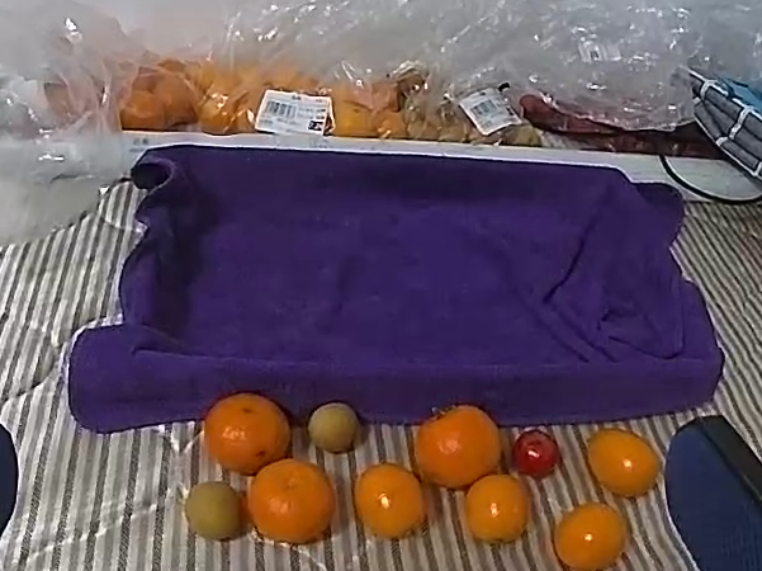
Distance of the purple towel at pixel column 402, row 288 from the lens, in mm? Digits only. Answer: 484
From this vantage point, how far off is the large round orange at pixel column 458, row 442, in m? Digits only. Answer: 0.352
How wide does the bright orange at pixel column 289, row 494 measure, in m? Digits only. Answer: 0.039
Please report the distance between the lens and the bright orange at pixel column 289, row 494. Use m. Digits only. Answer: 0.330
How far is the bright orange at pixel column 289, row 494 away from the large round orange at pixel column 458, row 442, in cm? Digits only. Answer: 8.3
